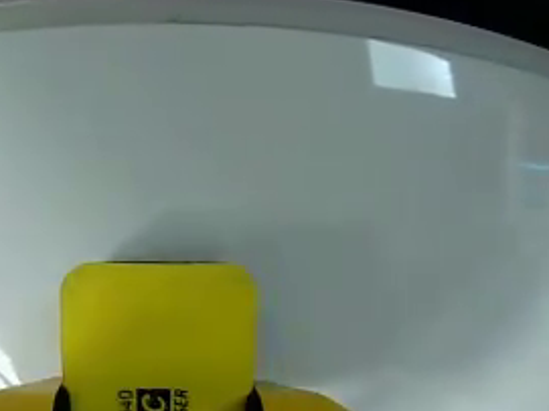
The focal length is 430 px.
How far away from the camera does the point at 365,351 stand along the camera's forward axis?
0.467 ft

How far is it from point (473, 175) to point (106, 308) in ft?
0.471

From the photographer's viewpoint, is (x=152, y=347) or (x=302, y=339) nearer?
(x=152, y=347)

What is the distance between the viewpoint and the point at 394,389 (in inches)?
5.67

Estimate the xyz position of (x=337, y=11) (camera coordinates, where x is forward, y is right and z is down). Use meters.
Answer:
(0.154, 0.028, -0.074)

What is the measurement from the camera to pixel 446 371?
150 millimetres

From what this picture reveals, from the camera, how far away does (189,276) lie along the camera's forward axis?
0.318 ft

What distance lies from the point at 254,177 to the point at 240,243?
0.022 metres

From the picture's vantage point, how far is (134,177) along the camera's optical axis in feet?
0.426

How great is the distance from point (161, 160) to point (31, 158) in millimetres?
44

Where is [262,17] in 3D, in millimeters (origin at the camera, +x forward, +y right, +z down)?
(146, -2, -68)

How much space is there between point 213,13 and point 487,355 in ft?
0.562

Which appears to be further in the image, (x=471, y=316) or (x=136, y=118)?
(x=471, y=316)

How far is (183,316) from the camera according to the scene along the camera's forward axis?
0.310 feet

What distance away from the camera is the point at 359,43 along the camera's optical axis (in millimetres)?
155

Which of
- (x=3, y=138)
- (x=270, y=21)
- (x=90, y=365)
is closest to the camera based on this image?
(x=90, y=365)

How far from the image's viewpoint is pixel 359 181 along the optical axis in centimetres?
14.8

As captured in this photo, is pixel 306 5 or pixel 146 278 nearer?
pixel 146 278

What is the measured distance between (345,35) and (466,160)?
0.224 ft

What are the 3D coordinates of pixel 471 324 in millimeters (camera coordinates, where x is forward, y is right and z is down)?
(155, 81, 46)

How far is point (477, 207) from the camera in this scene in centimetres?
16.0

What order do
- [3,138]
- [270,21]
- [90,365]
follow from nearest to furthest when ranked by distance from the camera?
[90,365] < [3,138] < [270,21]
